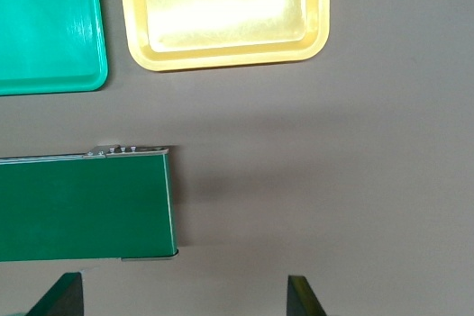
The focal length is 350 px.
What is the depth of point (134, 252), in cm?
49.9
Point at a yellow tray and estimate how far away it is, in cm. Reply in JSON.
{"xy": [210, 3], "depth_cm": 47.1}
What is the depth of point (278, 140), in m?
0.518
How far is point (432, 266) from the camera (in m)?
0.561
